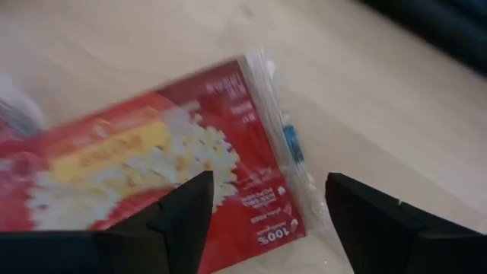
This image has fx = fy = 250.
| the red popcorn packet at x=99, y=167 left or right of hand | left |
| camera depth of the red popcorn packet at x=99, y=167 (inches) | 5 |
